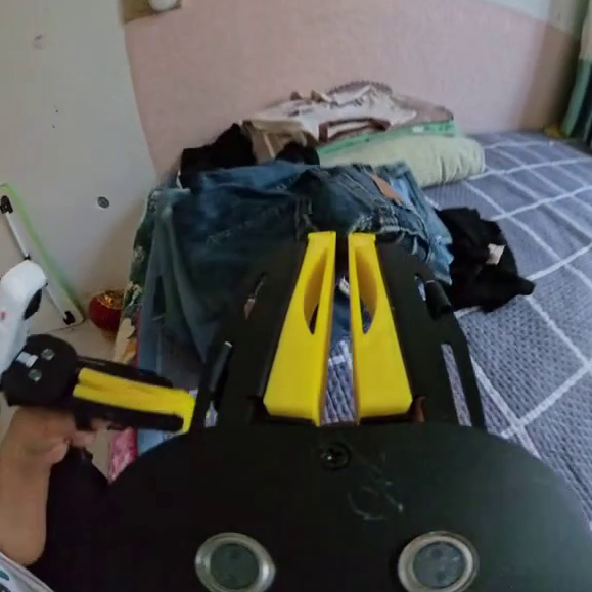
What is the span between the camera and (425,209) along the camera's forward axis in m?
0.446

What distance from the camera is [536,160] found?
27.15 inches

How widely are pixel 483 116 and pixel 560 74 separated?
57.6 cm

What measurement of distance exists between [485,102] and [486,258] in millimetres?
923

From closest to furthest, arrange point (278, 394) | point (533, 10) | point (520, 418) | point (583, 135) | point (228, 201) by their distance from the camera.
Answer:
point (278, 394) < point (520, 418) < point (228, 201) < point (533, 10) < point (583, 135)

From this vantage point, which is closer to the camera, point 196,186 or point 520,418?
point 520,418

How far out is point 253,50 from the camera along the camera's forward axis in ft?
2.034

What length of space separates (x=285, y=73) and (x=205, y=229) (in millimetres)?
648

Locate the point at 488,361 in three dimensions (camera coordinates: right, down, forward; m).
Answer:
(0.246, 0.098, 0.322)

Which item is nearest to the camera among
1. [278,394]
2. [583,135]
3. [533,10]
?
[278,394]

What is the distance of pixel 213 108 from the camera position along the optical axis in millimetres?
734

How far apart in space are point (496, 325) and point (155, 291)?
53.2 cm

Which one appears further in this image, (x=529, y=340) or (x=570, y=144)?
(x=570, y=144)

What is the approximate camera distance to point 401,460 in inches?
1.92

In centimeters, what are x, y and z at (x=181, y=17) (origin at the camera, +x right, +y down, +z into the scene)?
(-36.4, -70.9, 51.6)

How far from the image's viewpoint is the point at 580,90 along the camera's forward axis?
62.1 centimetres

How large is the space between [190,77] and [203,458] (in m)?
0.925

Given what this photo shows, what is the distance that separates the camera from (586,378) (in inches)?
10.20

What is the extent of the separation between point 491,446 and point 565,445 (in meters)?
0.361

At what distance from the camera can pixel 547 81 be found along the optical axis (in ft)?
2.338

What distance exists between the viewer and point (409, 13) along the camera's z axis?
55.1 centimetres

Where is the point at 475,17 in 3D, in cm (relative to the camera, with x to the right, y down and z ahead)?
(59.1, -95.5, 54.2)

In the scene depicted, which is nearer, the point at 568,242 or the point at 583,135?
the point at 568,242
